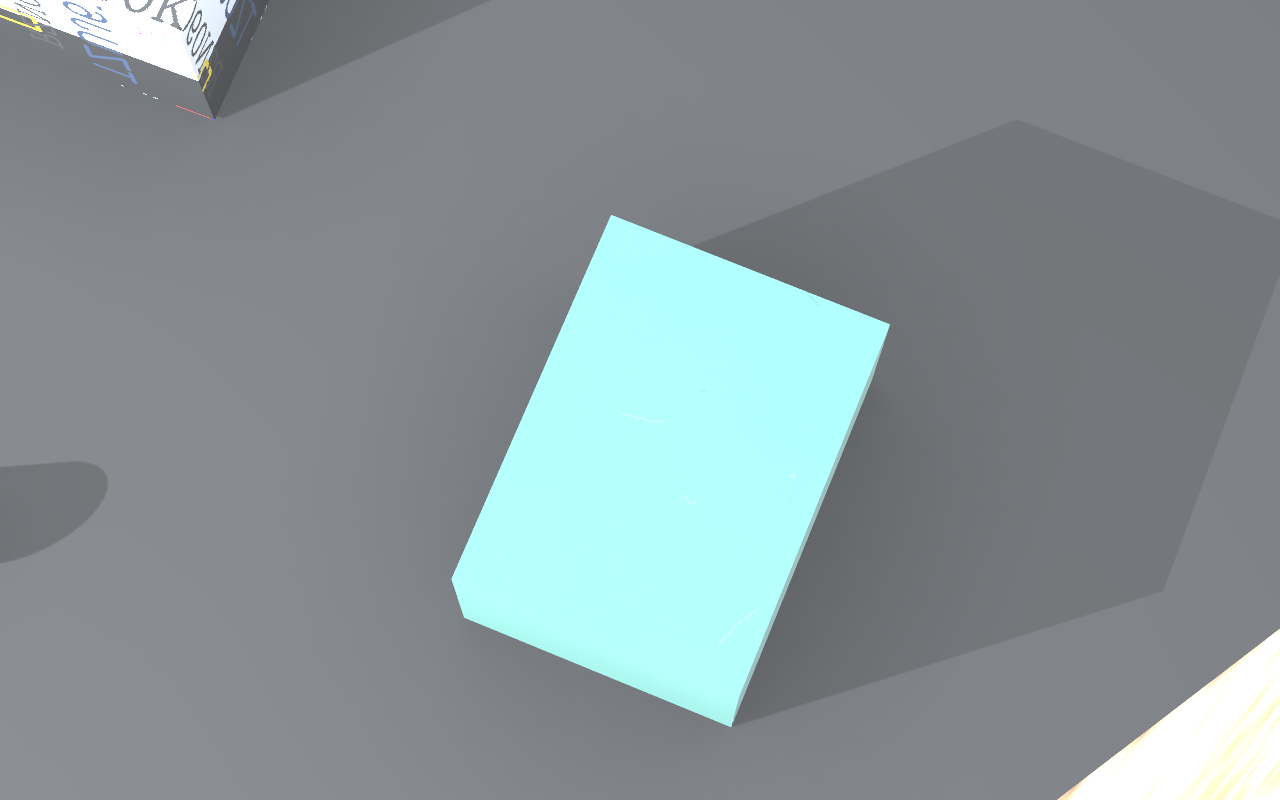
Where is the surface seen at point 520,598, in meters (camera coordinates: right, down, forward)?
(-0.019, 0.031, 0.418)

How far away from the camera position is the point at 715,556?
420mm

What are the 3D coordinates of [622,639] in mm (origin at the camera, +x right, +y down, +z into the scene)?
(-3, 37, 417)

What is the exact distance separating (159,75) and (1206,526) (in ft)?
0.64

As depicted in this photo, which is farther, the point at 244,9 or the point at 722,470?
the point at 244,9

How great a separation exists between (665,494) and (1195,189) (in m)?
0.12

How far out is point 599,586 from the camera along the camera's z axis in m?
0.42

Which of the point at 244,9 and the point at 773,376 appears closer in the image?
the point at 773,376

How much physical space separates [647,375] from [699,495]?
21 millimetres

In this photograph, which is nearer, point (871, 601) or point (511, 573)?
point (511, 573)

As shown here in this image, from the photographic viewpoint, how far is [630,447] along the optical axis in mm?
425

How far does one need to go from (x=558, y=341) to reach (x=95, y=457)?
0.09 metres

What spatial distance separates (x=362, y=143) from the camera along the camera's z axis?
0.47 meters

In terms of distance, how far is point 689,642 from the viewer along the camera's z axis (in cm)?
41.7

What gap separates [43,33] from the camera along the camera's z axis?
1.520 feet

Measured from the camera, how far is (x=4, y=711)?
44.7cm

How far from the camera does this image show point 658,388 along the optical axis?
16.82 inches
